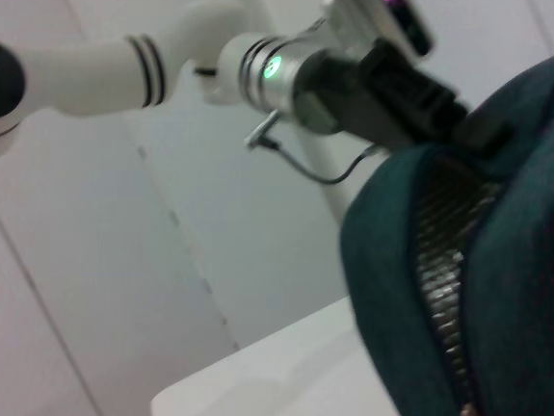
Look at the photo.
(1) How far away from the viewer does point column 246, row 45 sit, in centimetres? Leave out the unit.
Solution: 44.0
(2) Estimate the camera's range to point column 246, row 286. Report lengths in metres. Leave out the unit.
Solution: 1.492
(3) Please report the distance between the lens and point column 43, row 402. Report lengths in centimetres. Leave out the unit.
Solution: 145.7
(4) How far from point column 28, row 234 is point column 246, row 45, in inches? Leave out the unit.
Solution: 45.3
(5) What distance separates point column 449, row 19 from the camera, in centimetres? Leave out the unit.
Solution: 78.9
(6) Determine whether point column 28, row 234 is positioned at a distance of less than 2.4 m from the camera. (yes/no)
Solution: yes
